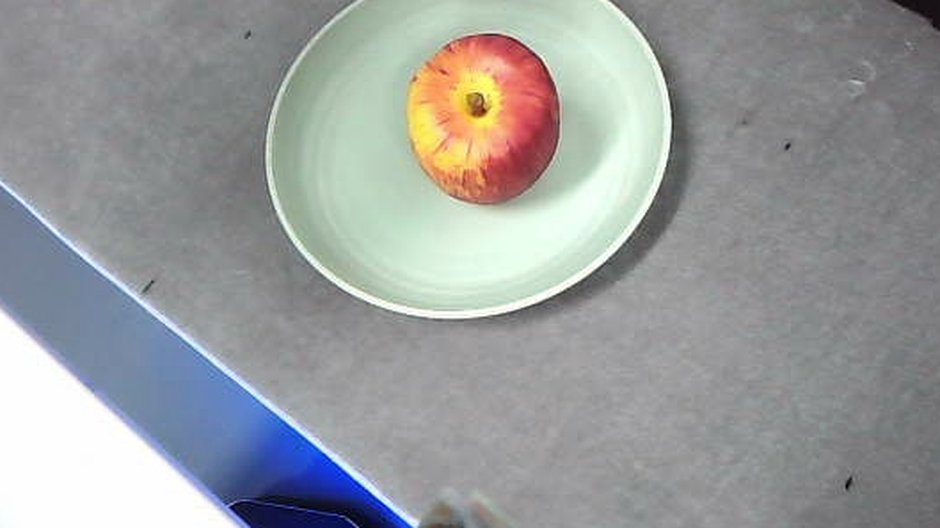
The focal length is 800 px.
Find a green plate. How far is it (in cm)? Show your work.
Location: (420, 251)
Edge pixels: (267, 140), (669, 140)
Size in pixels = 669 - 267 = 402 px
Real size: about 19.8 cm
Distance = focal length * real size / size in pixels = 800 * 19.8 / 402 = 39.4 cm
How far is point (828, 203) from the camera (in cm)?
38.2
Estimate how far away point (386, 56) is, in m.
0.44
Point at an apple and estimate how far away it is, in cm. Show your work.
Location: (482, 104)
Edge pixels: (483, 34), (483, 203)
Size in pixels = 203 - 34 = 169 px
Real size: about 7.3 cm
Distance = focal length * real size / size in pixels = 800 * 7.3 / 169 = 34.6 cm
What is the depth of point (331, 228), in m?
0.41
